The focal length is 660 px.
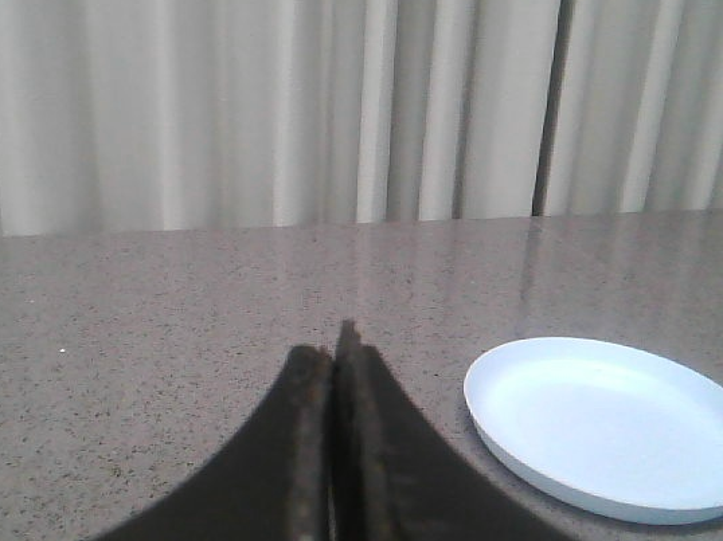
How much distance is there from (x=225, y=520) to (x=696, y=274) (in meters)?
0.744

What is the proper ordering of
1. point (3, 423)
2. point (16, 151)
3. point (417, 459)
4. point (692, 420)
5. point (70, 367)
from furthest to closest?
point (16, 151) > point (70, 367) > point (692, 420) > point (3, 423) > point (417, 459)

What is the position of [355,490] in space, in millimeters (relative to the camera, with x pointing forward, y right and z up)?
(89, -1, -29)

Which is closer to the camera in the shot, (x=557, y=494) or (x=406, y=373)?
(x=557, y=494)

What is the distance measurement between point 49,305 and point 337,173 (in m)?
0.384

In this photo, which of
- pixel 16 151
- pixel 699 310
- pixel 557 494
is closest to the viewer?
pixel 557 494

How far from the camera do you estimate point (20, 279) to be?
63.3 cm

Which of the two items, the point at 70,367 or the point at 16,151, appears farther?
the point at 16,151

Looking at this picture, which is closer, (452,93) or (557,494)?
(557,494)

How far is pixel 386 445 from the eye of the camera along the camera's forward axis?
85 mm

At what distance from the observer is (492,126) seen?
2.830ft

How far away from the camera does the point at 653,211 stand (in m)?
0.932

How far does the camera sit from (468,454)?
0.418m

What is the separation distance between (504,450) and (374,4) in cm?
54.5

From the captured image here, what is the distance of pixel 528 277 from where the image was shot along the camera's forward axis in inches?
27.16

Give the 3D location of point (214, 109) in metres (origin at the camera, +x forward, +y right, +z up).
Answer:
(0.764, -0.173, 0.190)

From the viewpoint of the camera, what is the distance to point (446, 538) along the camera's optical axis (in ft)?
0.213

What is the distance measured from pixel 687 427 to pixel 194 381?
336mm

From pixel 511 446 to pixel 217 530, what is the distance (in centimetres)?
38.2

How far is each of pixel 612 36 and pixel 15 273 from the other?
0.756 m

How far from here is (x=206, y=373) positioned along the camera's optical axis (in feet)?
1.609

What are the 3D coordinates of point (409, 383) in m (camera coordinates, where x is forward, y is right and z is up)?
(0.490, 0.035, -0.083)

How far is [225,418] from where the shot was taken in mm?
440
